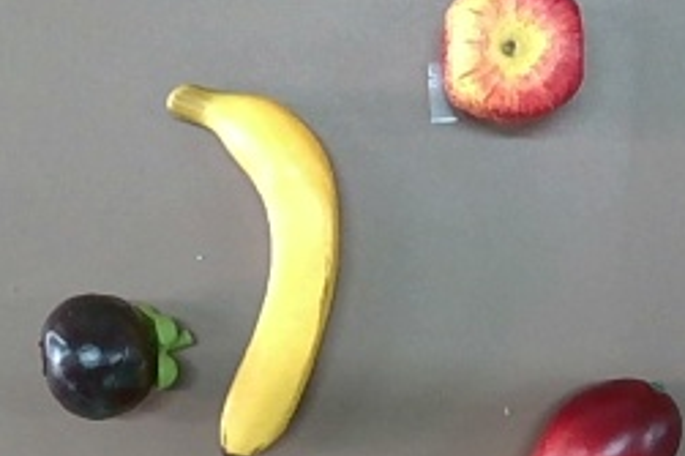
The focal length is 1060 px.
Q: Someone behind the camera has a finger on the long yellow banana. Should I tell them to slide it left or right to reach the dark purple mangosteen?
A: Left.
Q: To set a block down between the long yellow banana and the dark purple mangosteen in the image, which side of the dark purple mangosteen should it go on, right or left?
A: Right.
Q: Rotate this image 180 degrees: would the long yellow banana then appear higher than the dark purple mangosteen?
A: No.
Q: If you slide a card upward over the picture from the bottom, which of the dark purple mangosteen or the long yellow banana disappears sooner?
A: The dark purple mangosteen.
